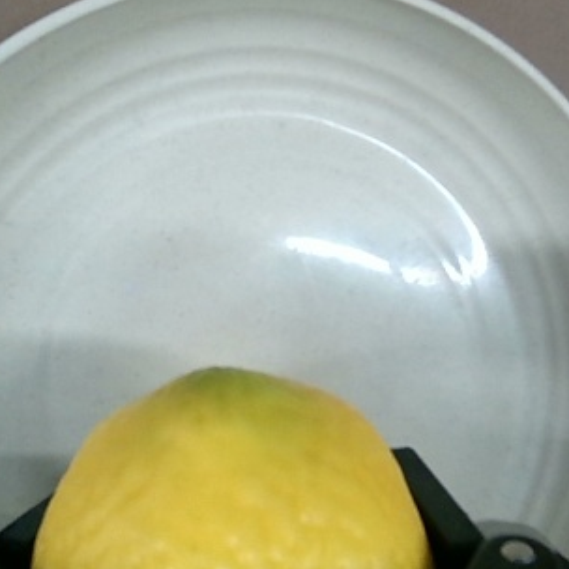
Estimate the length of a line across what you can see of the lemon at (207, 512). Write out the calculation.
Physical span ≈ 5.8 cm
Opposite edges: (45, 512), (416, 512)
Apparent span = 416 − 45 = 371 px
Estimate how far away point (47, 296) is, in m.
0.161
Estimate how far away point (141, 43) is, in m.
0.156
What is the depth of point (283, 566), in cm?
9.8
